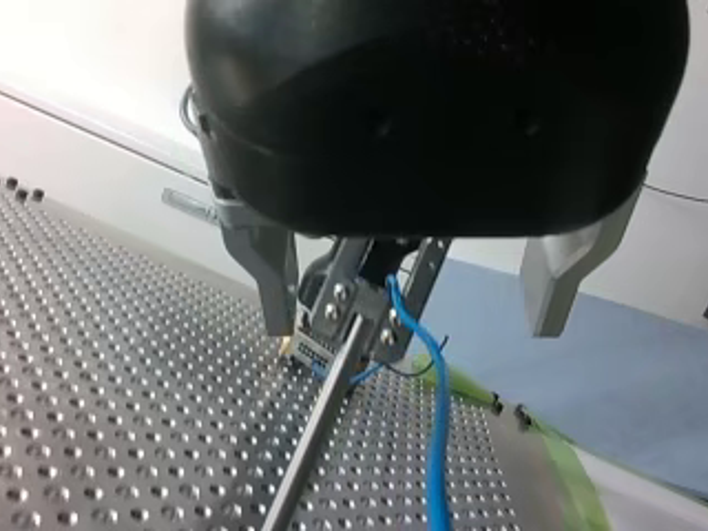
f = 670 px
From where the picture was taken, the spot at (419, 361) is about sixty-seven centimetres away.
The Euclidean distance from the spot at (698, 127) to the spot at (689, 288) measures thirty-one centimetres.
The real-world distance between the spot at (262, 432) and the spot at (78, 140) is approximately ninety-three centimetres.
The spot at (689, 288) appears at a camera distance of one hundred thirty-one centimetres.
